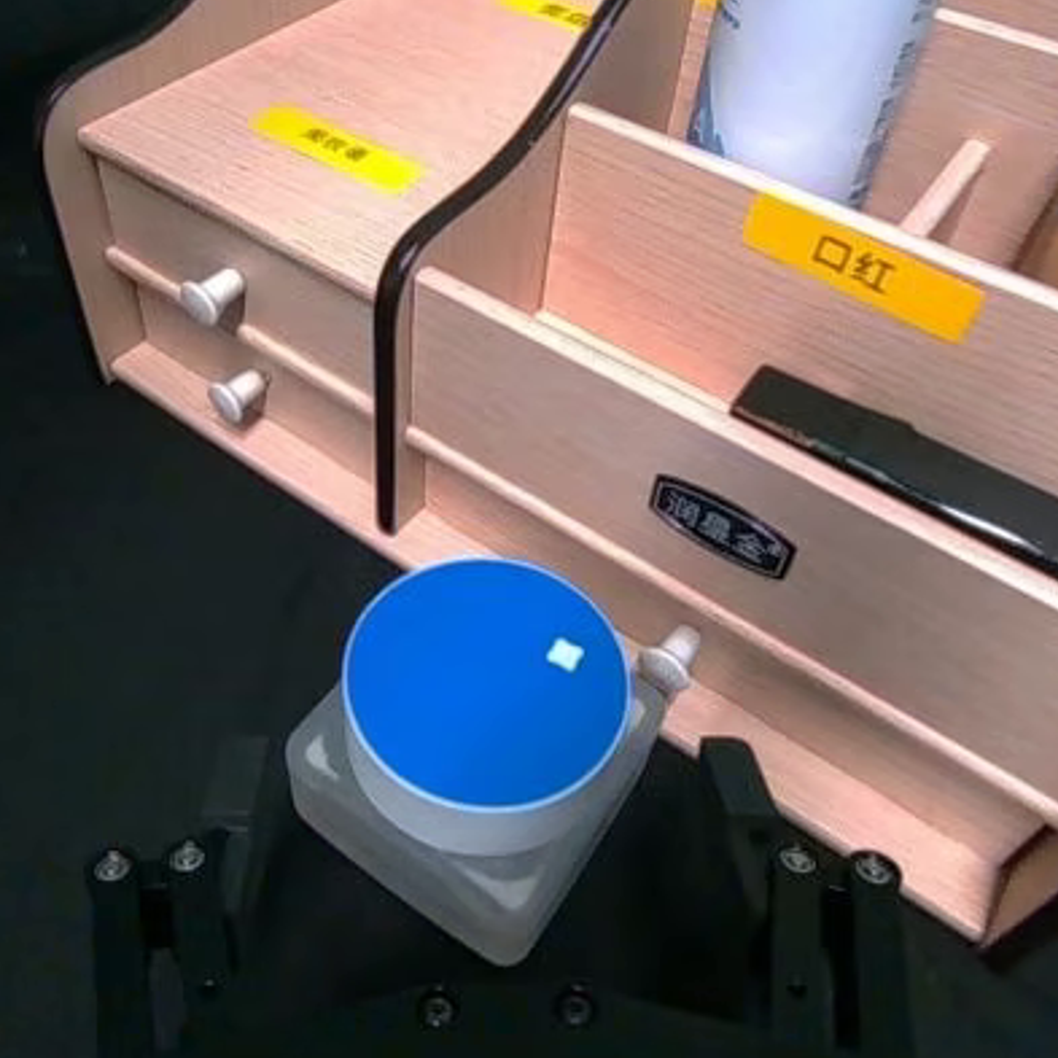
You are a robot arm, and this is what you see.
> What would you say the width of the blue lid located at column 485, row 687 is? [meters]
0.053
